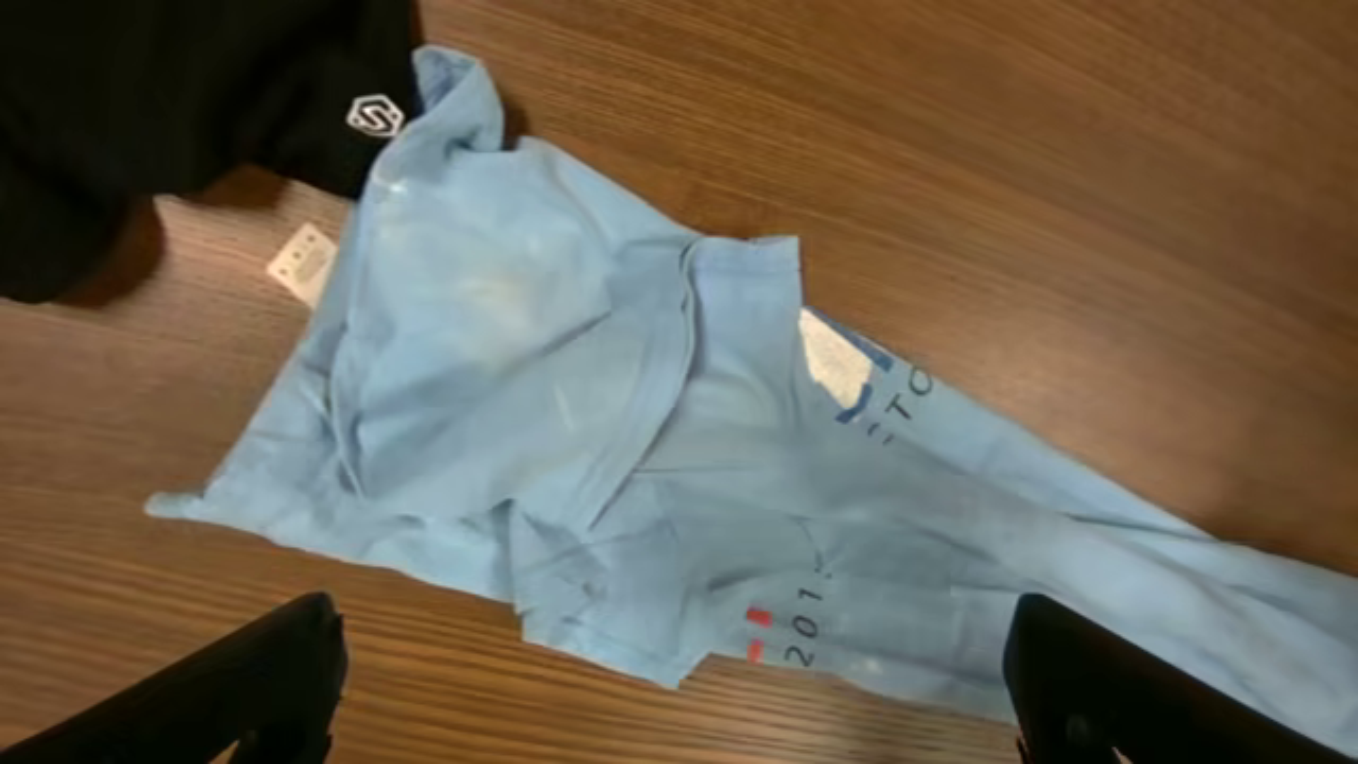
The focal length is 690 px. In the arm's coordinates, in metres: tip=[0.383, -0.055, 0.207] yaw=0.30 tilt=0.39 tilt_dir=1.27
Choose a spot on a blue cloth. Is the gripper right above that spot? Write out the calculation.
Blue cloth: pixel (573, 427)
Spot straight below the gripper: (570, 398)
Gap right in the picture ≈ 0.001 m
Gap up in the picture ≈ -0.012 m
Picture right, in the arm's axes = (cos(yaw), sin(yaw)) = (cos(0.30), sin(0.30)) = (0.955, 0.296)
Picture up, in the arm's axes = (-sin(yaw), cos(yaw)) = (-0.296, 0.955)
Move = gap right · picture right + gap up · picture up = 0.001 · (0.955, 0.296) + (-0.012) · (-0.296, 0.955) = (0.005, -0.011) m
Target = tip + move = (0.383, -0.055) + (0.005, -0.011) = (0.388, -0.066) m
Distance to move = √(0.005² + (-0.011)²) = 0.012 m
Lined up (within 0.02 m)? 0.012 < 0.02, so yes
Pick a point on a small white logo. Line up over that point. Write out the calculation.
Small white logo: pixel (374, 117)
Spot straight below the gripper: (570, 398)
Gap right in the picture ≈ -0.072 m
Gap up in the picture ≈ 0.109 m
Picture right, in the arm's axes = (cos(yaw), sin(yaw)) = (cos(0.30), sin(0.30)) = (0.955, 0.296)
Picture up, in the arm's axes = (-sin(yaw), cos(yaw)) = (-0.296, 0.955)
Move = gap right · picture right + gap up · picture up = -0.072 · (0.955, 0.296) + 0.109 · (-0.296, 0.955) = (-0.101, 0.083) m
Target = tip + move = (0.383, -0.055) + (-0.101, 0.083) = (0.282, 0.028) m
Distance to move = √((-0.101)² + 0.083²) = 0.131 m
Lined up to begin with (within 0.02 m)? 0.131 ≥ 0.02, so no
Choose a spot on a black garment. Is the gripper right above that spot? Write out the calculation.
Black garment: pixel (162, 92)
Spot straight below the gripper: (570, 398)
Gap right in the picture ≈ -0.135 m
Gap up in the picture ≈ 0.110 m
Picture right, in the arm's axes = (cos(yaw), sin(yaw)) = (cos(0.30), sin(0.30)) = (0.955, 0.296)
Picture up, in the arm's axes = (-sin(yaw), cos(yaw)) = (-0.296, 0.955)
Move = gap right · picture right + gap up · picture up = -0.135 · (0.955, 0.296) + 0.110 · (-0.296, 0.955) = (-0.161, 0.065) m
Target = tip + move = (0.383, -0.055) + (-0.161, 0.065) = (0.222, 0.010) m
Distance to move = √((-0.161)² + 0.065²) = 0.174 m
Lined up (within 0.02 m)? 0.174 ≥ 0.02, so no
